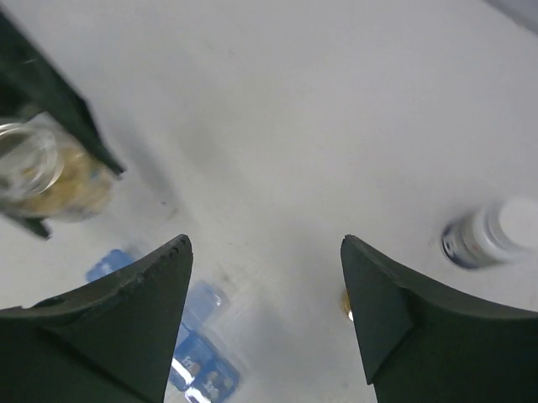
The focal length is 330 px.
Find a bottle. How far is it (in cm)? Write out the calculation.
Position in the image: (498, 234)
Endpoints: (484, 207), (500, 262)
Span in pixels = √((500 - 484)² + (262 - 207)²) = 57 px
Actual span ≈ 4.5 cm
Depth = focal length · actual span / span in pixels = 330 · 4.5 / 57 = 26.1 cm
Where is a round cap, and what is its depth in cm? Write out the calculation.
Position in the image: (518, 211)
Endpoints: (517, 197), (517, 246)
Span in pixels = 246 - 197 = 49 px
Actual span ≈ 3.7 cm
Depth = focal length · actual span / span in pixels = 330 · 3.7 / 49 = 24.9 cm
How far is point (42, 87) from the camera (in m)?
0.183
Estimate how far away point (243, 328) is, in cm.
30.7
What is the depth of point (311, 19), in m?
0.420
